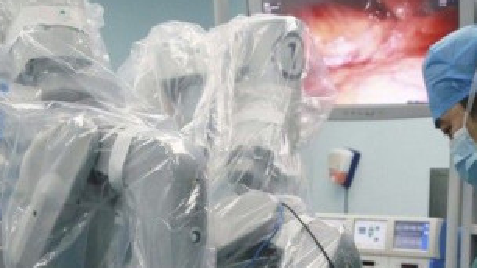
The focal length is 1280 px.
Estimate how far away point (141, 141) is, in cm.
179.9
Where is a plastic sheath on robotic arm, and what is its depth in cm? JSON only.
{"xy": [89, 162], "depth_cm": 185.0}
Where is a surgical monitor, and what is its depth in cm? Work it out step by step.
Pixel: (373, 25)
Opposite edges: (250, 13), (473, 22)
Size in the image = √((473 - 250)² + (22 - 13)²) = 223 px
Physical size ≈ 59.9 cm
Distance = focal length × physical size / size in the image = 1280 × 59.9 / 223 = 343.8 cm
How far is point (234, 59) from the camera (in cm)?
214.1
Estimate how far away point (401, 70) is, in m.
3.46
